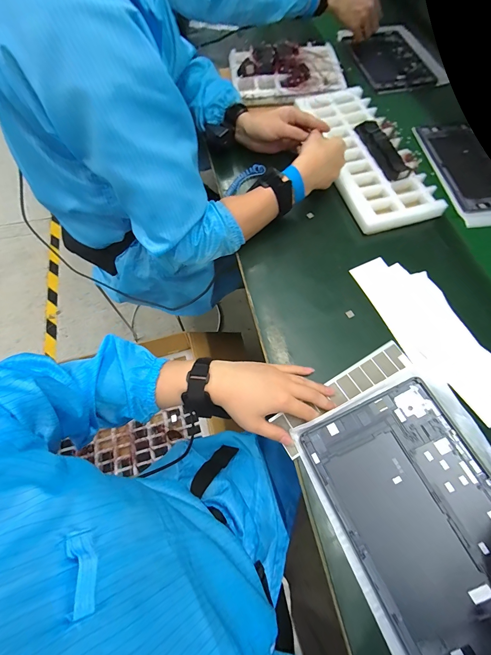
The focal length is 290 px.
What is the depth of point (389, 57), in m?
0.77
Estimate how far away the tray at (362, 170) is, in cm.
58.9
